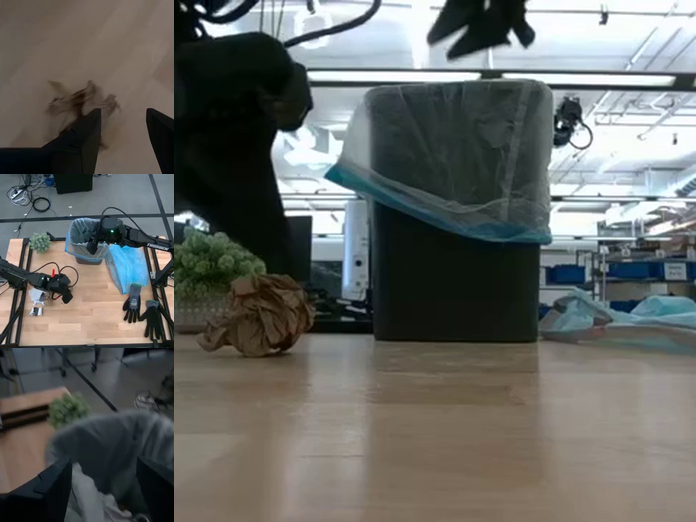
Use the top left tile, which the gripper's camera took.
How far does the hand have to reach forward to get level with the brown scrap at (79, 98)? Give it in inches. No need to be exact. The brown scrap at (79, 98): 2in.
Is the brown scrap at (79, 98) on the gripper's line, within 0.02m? nope
